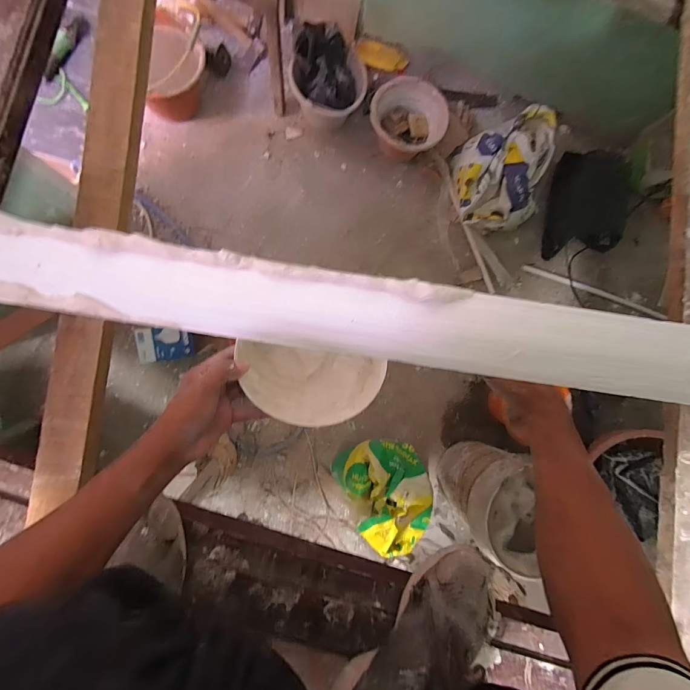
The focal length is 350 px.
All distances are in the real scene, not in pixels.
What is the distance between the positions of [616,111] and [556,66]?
29.2 cm

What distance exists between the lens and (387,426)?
127.4 cm

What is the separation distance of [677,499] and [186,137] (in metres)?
1.612

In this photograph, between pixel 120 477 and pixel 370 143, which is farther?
pixel 370 143

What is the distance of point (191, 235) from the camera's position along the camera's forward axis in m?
1.223

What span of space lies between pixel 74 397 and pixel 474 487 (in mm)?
971

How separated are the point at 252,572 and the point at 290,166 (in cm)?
125.5

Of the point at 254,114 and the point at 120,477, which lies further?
the point at 254,114

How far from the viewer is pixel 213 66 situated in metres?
1.219

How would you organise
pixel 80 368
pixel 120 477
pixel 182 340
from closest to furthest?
pixel 120 477 → pixel 80 368 → pixel 182 340

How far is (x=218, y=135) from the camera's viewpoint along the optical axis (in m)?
1.262

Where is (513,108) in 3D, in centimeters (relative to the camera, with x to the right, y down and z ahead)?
(66.5, -93.2, 137.7)

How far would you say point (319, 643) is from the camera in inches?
19.23

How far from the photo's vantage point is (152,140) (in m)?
1.231

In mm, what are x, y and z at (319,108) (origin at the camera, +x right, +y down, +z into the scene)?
(-84, -775, 1142)

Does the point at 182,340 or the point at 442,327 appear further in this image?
the point at 182,340

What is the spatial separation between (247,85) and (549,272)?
1.332 meters

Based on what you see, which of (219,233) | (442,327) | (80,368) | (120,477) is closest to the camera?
(442,327)

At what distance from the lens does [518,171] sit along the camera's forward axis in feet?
3.602

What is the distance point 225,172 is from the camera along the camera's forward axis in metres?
1.261

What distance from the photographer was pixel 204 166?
1257mm

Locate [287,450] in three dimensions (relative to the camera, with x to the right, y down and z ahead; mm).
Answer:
(-200, 367, 1220)

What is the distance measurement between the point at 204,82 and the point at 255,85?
175 millimetres
